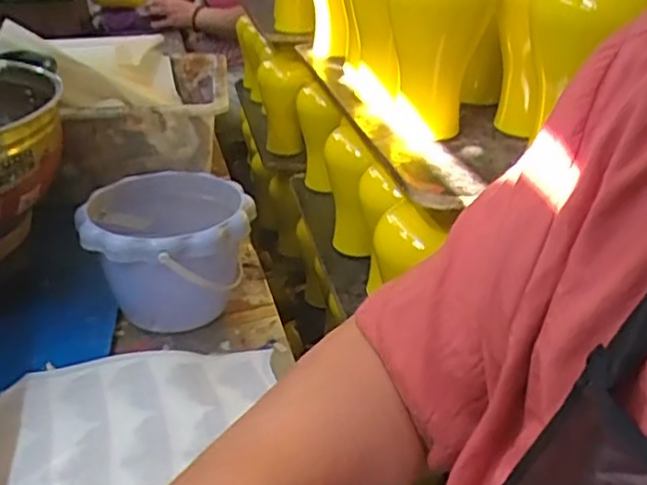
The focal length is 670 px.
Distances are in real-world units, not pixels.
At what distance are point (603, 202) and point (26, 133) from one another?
19.32 inches

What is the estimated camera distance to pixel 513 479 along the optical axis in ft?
0.86

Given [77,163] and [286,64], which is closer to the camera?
[77,163]

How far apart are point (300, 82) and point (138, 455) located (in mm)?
954

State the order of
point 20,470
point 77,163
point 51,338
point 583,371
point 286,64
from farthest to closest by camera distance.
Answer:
point 286,64, point 77,163, point 51,338, point 20,470, point 583,371

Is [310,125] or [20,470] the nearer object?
[20,470]

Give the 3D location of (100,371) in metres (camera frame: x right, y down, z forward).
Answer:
(-0.191, 0.110, 0.573)

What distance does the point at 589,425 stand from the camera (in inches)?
8.89

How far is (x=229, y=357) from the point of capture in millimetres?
607

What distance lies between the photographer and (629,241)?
0.771ft

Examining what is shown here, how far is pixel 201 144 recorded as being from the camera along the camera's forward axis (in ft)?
2.96

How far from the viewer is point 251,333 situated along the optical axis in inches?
25.48

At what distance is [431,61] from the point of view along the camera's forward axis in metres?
0.65

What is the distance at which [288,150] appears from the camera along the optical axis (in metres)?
1.44

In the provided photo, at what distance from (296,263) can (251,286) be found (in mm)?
730

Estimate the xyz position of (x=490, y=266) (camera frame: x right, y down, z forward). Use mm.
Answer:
(72, 10, 287)

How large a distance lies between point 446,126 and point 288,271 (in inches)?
31.86

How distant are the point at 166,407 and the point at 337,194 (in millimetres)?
440

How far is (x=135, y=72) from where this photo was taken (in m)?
1.08

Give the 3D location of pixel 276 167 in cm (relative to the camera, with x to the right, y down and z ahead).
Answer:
(-9.9, -16.0, 142.2)

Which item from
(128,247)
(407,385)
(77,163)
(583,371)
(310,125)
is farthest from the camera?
(310,125)

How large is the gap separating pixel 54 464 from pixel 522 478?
1.197 feet

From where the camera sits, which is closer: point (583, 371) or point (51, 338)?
point (583, 371)
